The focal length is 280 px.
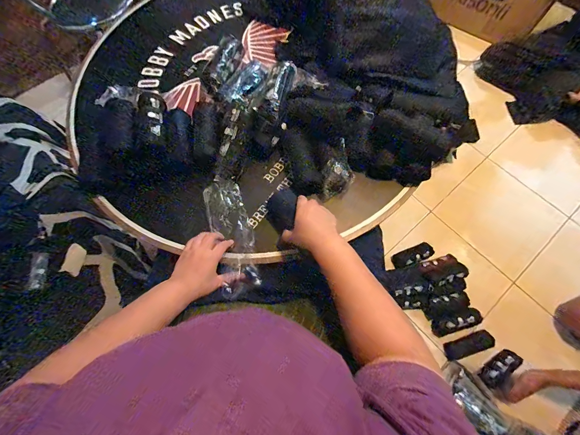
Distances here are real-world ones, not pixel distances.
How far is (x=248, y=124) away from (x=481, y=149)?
1174 mm

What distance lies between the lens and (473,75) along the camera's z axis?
57.79 inches

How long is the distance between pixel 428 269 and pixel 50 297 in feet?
4.153

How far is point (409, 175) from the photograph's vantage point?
0.622 meters

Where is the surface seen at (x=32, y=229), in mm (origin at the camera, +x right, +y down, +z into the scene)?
(-857, 41, 930)

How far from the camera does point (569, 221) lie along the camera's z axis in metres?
1.155

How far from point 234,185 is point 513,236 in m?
1.222

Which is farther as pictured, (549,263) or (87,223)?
(549,263)

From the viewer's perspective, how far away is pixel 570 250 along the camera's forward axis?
1.095 m

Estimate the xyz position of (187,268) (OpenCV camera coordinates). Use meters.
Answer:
(-0.183, 0.090, 0.498)

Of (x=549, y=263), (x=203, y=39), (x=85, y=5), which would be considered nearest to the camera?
(x=203, y=39)

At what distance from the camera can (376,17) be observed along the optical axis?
0.648 m

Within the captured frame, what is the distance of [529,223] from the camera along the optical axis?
1.160 meters

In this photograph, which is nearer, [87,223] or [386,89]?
[386,89]

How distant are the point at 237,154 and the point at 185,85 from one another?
30.1 cm

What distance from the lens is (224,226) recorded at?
59.9 cm

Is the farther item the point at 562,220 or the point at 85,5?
the point at 85,5

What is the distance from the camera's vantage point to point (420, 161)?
24.25 inches

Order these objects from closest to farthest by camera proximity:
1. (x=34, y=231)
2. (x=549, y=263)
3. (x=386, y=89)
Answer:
(x=386, y=89), (x=34, y=231), (x=549, y=263)

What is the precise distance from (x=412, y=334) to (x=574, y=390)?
743 millimetres

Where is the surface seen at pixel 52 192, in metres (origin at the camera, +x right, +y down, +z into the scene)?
(-0.795, -0.083, 0.935)

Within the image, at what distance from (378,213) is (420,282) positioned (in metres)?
0.535

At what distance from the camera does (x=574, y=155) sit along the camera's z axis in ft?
4.152
